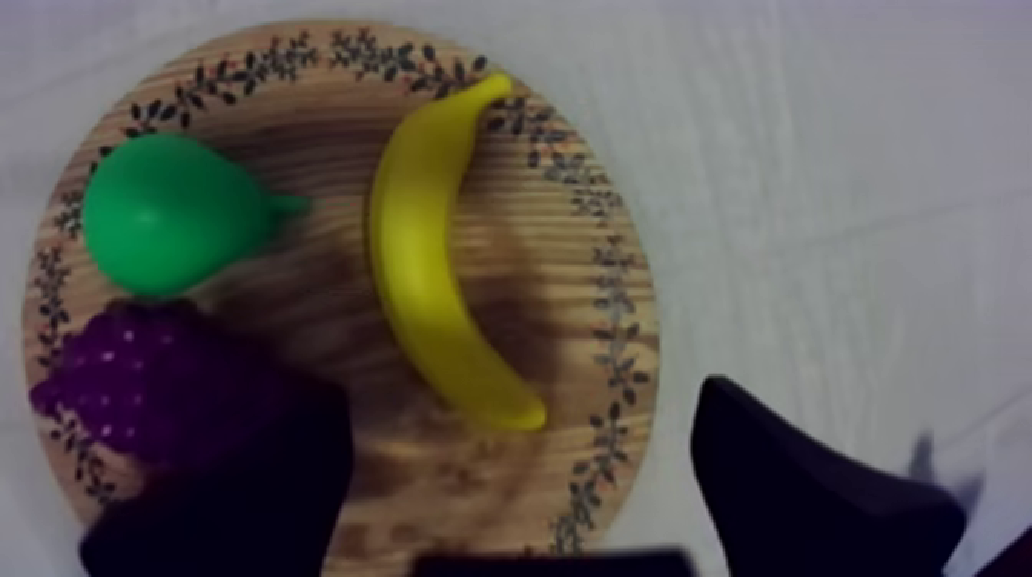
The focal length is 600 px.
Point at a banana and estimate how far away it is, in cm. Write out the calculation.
Pixel: (464, 367)
Edges: (434, 101), (466, 413)
Span in the image = √((466 − 434)² + (413 − 101)²) = 314 px
Real span ≈ 13.7 cm
Depth = focal length × real span / span in the image = 600 × 13.7 / 314 = 26.2 cm
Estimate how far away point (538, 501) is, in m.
0.29
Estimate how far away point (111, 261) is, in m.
0.20
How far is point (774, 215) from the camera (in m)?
0.31
